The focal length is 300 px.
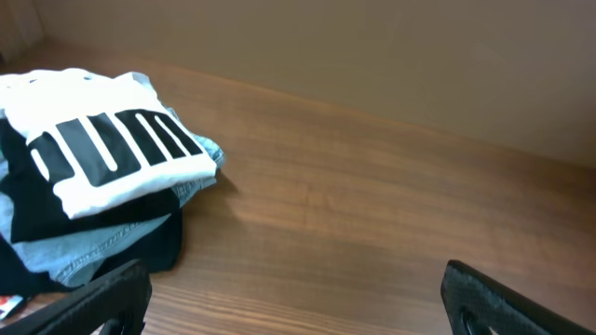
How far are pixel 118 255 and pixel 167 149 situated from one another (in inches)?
5.71

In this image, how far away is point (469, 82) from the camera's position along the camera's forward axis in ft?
2.234

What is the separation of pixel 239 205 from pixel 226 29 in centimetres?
38.7

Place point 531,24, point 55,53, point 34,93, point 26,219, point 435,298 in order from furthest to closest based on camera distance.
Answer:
point 55,53
point 531,24
point 435,298
point 34,93
point 26,219

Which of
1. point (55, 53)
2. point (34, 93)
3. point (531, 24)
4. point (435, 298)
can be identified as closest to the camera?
point (34, 93)

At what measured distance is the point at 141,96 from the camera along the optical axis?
398 millimetres

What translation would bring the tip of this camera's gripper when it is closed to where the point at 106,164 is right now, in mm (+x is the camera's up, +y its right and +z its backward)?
(38, -195, -211)

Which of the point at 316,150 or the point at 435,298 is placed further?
the point at 316,150

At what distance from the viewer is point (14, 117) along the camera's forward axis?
0.320m

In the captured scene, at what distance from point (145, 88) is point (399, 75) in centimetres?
52.4

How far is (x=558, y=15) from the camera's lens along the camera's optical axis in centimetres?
56.6

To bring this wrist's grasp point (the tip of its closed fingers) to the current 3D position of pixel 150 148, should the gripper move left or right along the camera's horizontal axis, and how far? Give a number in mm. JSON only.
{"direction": "left", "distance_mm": 168}

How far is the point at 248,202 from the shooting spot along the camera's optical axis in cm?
50.3

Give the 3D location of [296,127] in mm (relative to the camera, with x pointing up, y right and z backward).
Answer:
(88, -5, -662)

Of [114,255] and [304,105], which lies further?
[304,105]

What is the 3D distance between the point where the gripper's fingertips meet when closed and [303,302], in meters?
0.351

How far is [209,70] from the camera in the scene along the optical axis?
2.338 feet

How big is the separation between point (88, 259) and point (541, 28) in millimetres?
838

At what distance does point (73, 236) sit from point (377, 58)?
61.9cm

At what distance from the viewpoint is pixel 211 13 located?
2.019 ft

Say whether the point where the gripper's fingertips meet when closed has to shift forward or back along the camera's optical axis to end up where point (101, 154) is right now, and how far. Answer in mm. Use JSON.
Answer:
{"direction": "forward", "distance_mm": 214}

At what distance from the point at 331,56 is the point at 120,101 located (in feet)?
1.459

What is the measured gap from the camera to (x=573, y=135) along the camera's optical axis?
2.528 ft

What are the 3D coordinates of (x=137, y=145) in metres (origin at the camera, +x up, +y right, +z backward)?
(0.025, -0.180, -0.335)

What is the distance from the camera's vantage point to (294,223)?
0.495 m

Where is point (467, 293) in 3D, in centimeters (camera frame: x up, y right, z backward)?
(-3.4, 4.6, -8.2)

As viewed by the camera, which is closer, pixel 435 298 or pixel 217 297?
pixel 217 297
